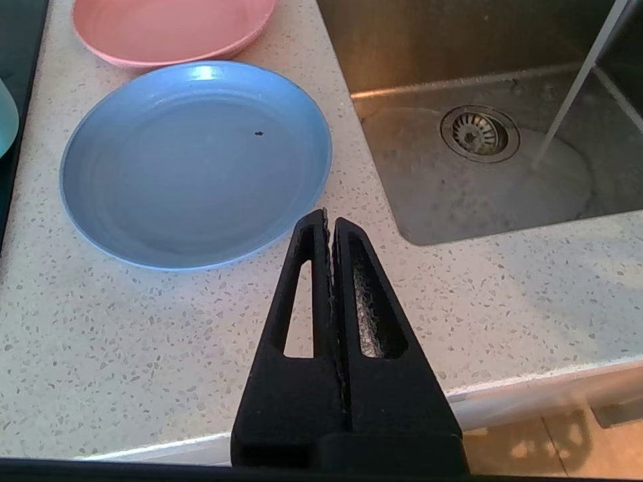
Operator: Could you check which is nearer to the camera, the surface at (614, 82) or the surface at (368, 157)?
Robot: Of the surface at (614, 82) and the surface at (368, 157), the shallower in depth is the surface at (368, 157).
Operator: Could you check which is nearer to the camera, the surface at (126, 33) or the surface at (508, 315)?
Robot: Of the surface at (126, 33) and the surface at (508, 315), the shallower in depth is the surface at (508, 315).
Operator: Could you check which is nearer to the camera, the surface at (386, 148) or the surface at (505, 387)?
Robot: Of the surface at (386, 148) and the surface at (505, 387), the shallower in depth is the surface at (505, 387).
